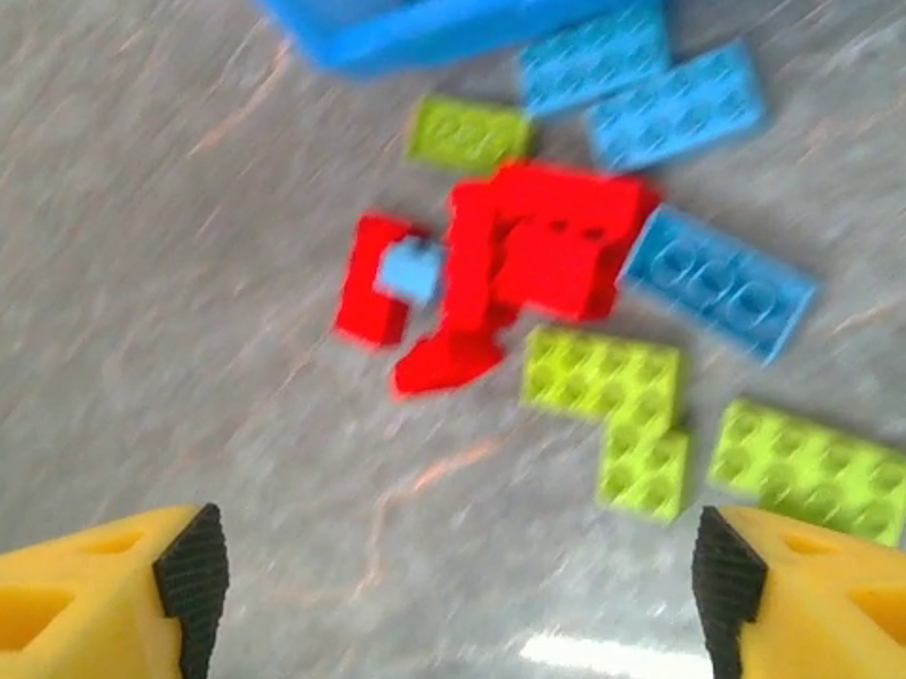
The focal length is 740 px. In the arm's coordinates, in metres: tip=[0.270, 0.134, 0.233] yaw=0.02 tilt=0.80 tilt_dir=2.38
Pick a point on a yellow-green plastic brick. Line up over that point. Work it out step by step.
Yellow-green plastic brick: pixel (812, 473)
Going straight down, the gripper lands at: (810, 392)
Error right in the picture ≈ 0.001 m
Error up in the picture ≈ -0.028 m
Picture right, in the arm's axes = (cos(yaw), sin(yaw)) = (cos(0.02), sin(0.02)) = (1.000, 0.020)
Picture up, in the arm's axes = (-sin(yaw), cos(yaw)) = (-0.020, 1.000)
Move = error right × picture right + error up × picture up = 0.001 × (1.000, 0.020) + (-0.028) × (-0.020, 1.000) = (0.002, -0.028) m
Goal = tip + move = (0.270, 0.134) + (0.002, -0.028) = (0.272, 0.106) m
Distance to move = √(0.002² + (-0.028)²) = 0.028 m
Lined up already (within 0.02 m)? 0.028 ≥ 0.02, so no
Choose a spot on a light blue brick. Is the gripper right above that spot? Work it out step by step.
Light blue brick: pixel (706, 275)
Going straight down, the gripper lands at: (810, 392)
Error right in the picture ≈ -0.030 m
Error up in the picture ≈ 0.043 m
Picture right, in the arm's axes = (cos(yaw), sin(yaw)) = (cos(0.02), sin(0.02)) = (1.000, 0.020)
Picture up, in the arm's axes = (-sin(yaw), cos(yaw)) = (-0.020, 1.000)
Move = error right × picture right + error up × picture up = -0.030 × (1.000, 0.020) + 0.043 × (-0.020, 1.000) = (-0.031, 0.042) m
Goal = tip + move = (0.270, 0.134) + (-0.031, 0.042) = (0.239, 0.176) m
Distance to move = √((-0.031)² + 0.042²) = 0.052 m
Lined up (within 0.02 m)? 0.052 ≥ 0.02, so no
